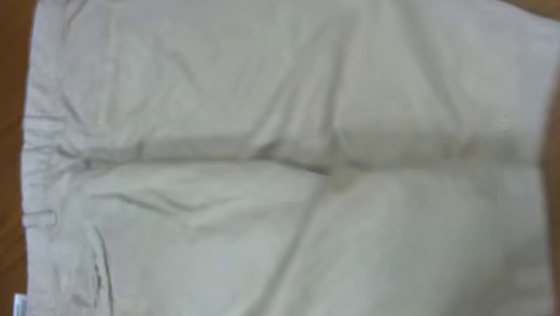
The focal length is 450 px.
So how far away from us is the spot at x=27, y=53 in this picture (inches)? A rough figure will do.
~21 inches

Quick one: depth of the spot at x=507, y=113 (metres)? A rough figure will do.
~0.38 metres

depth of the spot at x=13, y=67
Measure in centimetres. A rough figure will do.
~55 centimetres

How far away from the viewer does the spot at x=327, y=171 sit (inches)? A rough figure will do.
~17 inches

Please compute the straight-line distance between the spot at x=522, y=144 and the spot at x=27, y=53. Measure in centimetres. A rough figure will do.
~53 centimetres

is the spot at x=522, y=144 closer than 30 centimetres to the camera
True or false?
false

